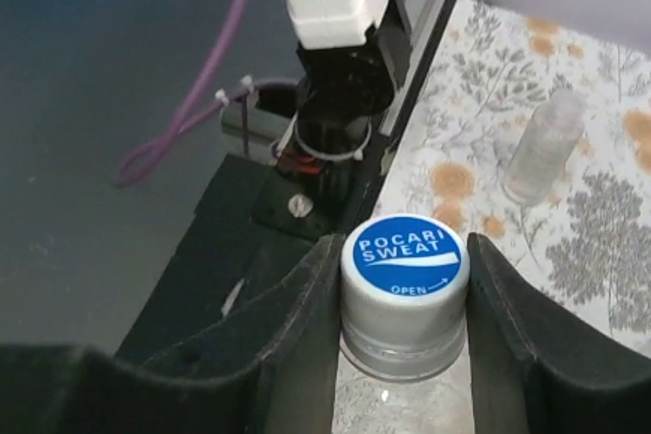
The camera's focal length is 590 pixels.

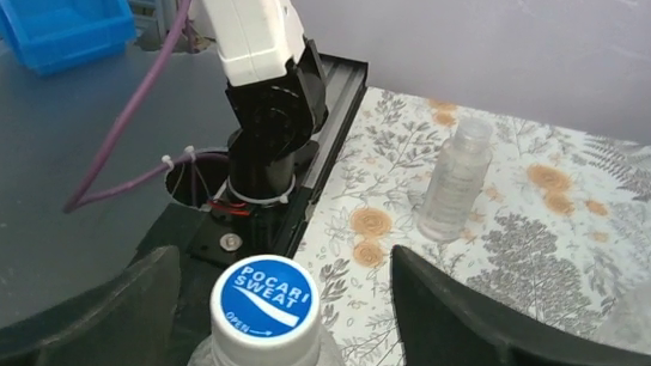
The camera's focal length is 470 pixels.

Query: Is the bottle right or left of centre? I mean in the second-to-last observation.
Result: right
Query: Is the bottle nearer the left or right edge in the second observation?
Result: right
